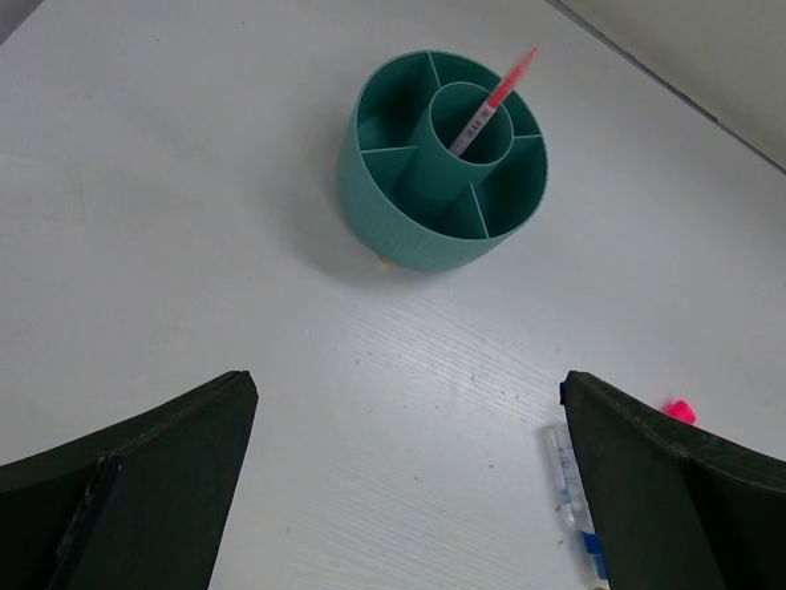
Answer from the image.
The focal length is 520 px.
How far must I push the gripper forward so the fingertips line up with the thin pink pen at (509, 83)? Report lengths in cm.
25.7 cm
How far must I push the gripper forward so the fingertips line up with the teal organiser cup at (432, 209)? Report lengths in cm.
24.1 cm
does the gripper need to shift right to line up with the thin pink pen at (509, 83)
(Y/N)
Y
